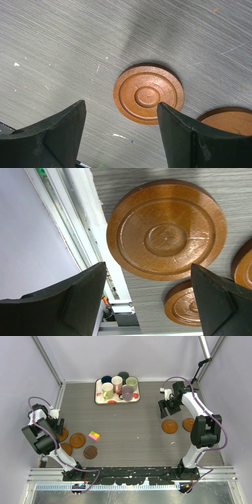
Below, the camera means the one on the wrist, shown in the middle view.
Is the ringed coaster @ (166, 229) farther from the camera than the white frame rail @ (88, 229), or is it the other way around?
It's the white frame rail.

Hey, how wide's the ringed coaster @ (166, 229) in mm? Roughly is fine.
The ringed coaster @ (166, 229): about 104 mm.

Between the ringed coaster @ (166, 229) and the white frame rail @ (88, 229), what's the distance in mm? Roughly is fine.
approx 83 mm

